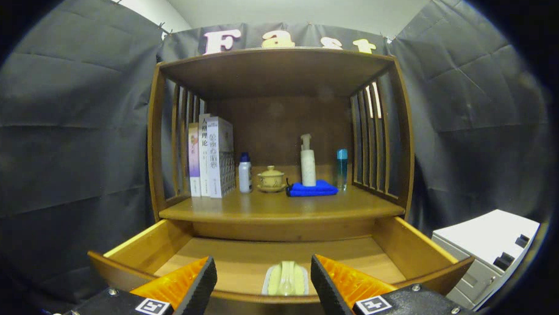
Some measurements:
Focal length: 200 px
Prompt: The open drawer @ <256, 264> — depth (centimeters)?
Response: 35.2 centimeters

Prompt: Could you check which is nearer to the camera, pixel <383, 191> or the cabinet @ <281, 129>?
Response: pixel <383, 191>

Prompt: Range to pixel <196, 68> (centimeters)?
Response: 40.0 centimeters

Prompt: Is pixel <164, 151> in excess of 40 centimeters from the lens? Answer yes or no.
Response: yes

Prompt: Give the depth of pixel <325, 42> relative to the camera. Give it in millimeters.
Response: 1148 millimeters

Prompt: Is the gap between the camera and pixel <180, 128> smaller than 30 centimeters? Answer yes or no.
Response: no

